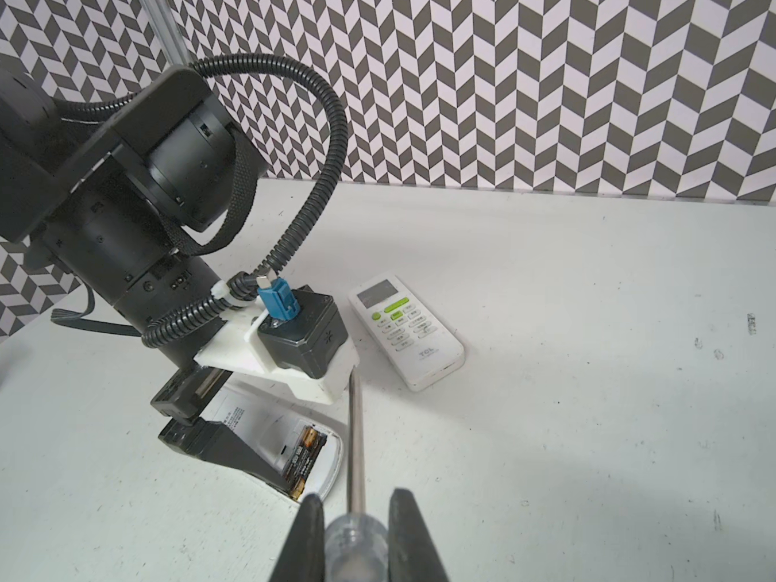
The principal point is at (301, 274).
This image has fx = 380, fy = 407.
Report x, y, z in mm for the remote control, relative to the camera, with axes x right, y down, z forward.
[65, 38, 331]
